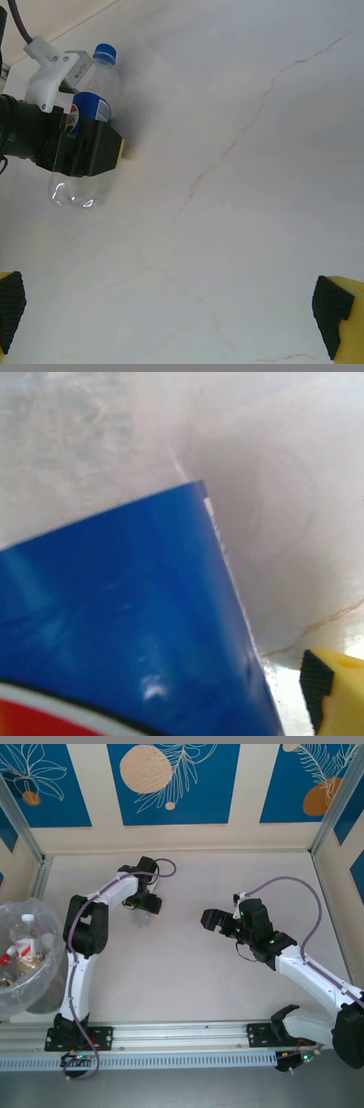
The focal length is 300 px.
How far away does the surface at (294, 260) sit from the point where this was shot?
231 mm
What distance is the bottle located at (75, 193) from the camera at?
382 mm
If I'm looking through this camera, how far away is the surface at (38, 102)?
294 mm
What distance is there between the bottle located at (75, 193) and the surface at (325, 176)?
290 mm
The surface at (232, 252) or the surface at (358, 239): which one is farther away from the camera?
the surface at (232, 252)
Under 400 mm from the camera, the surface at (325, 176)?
yes
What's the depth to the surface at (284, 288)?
229 mm
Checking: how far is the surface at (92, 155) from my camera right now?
303 mm
